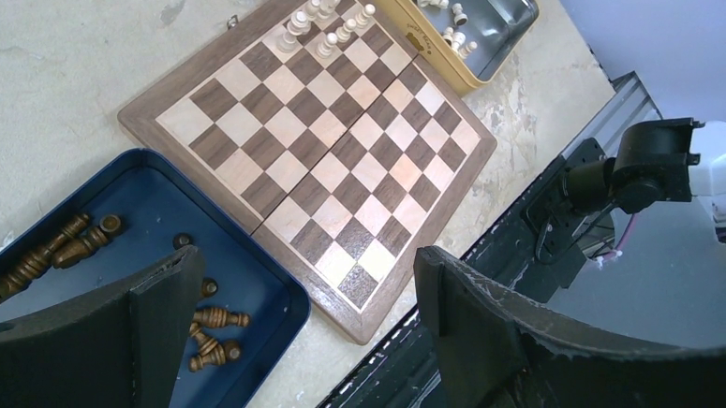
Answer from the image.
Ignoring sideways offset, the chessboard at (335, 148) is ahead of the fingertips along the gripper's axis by 207 mm.
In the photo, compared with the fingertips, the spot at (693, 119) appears higher.
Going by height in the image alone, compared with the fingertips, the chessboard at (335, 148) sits higher.
